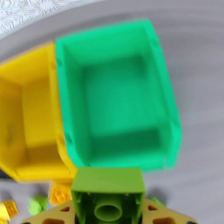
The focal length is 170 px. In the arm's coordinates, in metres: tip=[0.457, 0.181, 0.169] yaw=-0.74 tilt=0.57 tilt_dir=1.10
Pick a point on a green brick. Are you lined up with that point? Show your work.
Green brick: pixel (108, 189)
Going straight down, the gripper lands at: (115, 208)
Gap right in the image ≈ 0.002 m
Gap up in the image ≈ 0.021 m
Image right, in the arm's axes = (cos(yaw), sin(yaw)) = (cos(-0.74), sin(-0.74)) = (0.738, -0.674)
Image up, in the arm's axes = (-sin(yaw), cos(yaw)) = (0.674, 0.738)
Move = gap right × image right + gap up × image up = 0.002 × (0.738, -0.674) + 0.021 × (0.674, 0.738) = (0.016, 0.014) m
Goal = tip + move = (0.457, 0.181) + (0.016, 0.014) = (0.473, 0.195) m
Distance to move = √(0.016² + 0.014²) = 0.021 m
Lined up (within 0.02 m)? 0.021 ≥ 0.02, so no
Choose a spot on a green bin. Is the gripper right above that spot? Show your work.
Green bin: pixel (116, 100)
Going straight down, the gripper lands at: (115, 208)
Gap right in the image ≈ -0.019 m
Gap up in the image ≈ 0.094 m
Image right, in the arm's axes = (cos(yaw), sin(yaw)) = (cos(-0.74), sin(-0.74)) = (0.738, -0.674)
Image up, in the arm's axes = (-sin(yaw), cos(yaw)) = (0.674, 0.738)
Move = gap right × image right + gap up × image up = -0.019 × (0.738, -0.674) + 0.094 × (0.674, 0.738) = (0.049, 0.082) m
Goal = tip + move = (0.457, 0.181) + (0.049, 0.082) = (0.506, 0.263) m
Distance to move = √(0.049² + 0.082²) = 0.096 m
Lined up (within 0.02 m)? 0.096 ≥ 0.02, so no
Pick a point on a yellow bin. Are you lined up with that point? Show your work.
Yellow bin: pixel (23, 121)
Going straight down, the gripper lands at: (115, 208)
Gap right in the image ≈ -0.177 m
Gap up in the image ≈ 0.069 m
Image right, in the arm's axes = (cos(yaw), sin(yaw)) = (cos(-0.74), sin(-0.74)) = (0.738, -0.674)
Image up, in the arm's axes = (-sin(yaw), cos(yaw)) = (0.674, 0.738)
Move = gap right × image right + gap up × image up = -0.177 × (0.738, -0.674) + 0.069 × (0.674, 0.738) = (-0.084, 0.170) m
Goal = tip + move = (0.457, 0.181) + (-0.084, 0.170) = (0.373, 0.351) m
Distance to move = √((-0.084)² + 0.170²) = 0.190 m
Lined up (within 0.02 m)? 0.190 ≥ 0.02, so no
